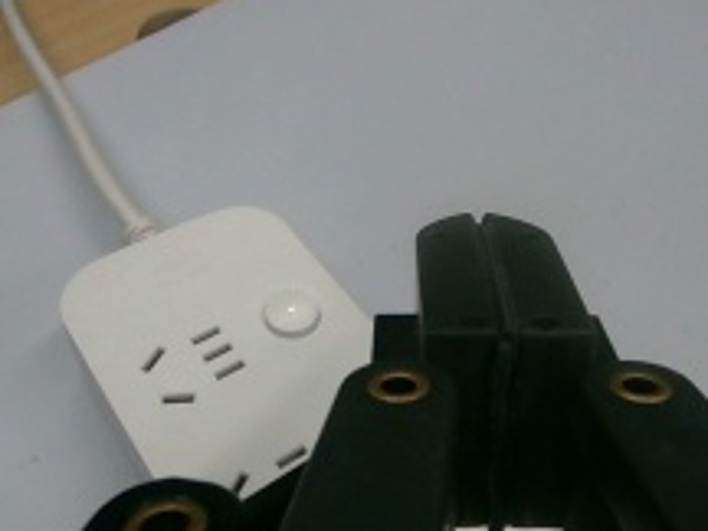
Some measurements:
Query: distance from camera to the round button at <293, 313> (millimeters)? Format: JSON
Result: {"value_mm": 195}
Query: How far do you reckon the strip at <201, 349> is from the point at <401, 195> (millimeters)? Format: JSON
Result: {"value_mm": 114}
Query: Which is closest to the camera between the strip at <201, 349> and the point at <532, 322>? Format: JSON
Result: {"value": "point at <532, 322>"}
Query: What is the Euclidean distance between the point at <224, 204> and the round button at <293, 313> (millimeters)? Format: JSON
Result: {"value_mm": 86}
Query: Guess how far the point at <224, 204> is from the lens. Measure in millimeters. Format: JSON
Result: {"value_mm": 267}
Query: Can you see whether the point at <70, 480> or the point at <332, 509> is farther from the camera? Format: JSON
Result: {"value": "point at <70, 480>"}
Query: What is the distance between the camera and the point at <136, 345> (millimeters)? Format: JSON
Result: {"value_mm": 188}
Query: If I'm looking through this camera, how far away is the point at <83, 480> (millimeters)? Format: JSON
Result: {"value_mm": 197}
